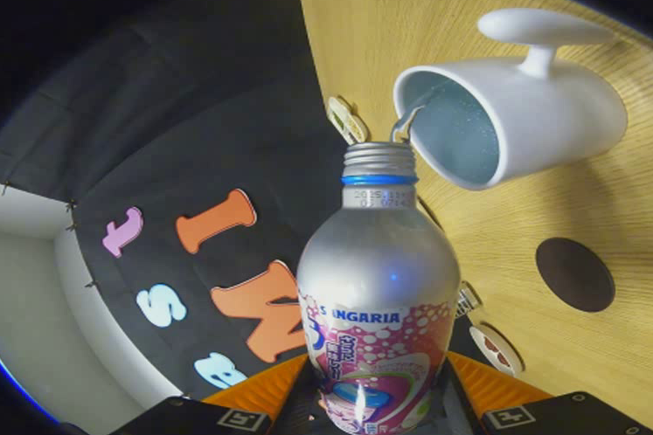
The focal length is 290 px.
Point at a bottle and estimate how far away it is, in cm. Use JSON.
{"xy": [378, 277], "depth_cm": 9.0}
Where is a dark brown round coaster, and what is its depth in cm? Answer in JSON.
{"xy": [573, 268], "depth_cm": 19.7}
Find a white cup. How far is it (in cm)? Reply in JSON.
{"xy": [522, 115], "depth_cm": 8.4}
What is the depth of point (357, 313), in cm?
9.3
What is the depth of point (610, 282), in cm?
15.6
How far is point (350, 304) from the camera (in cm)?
9.2
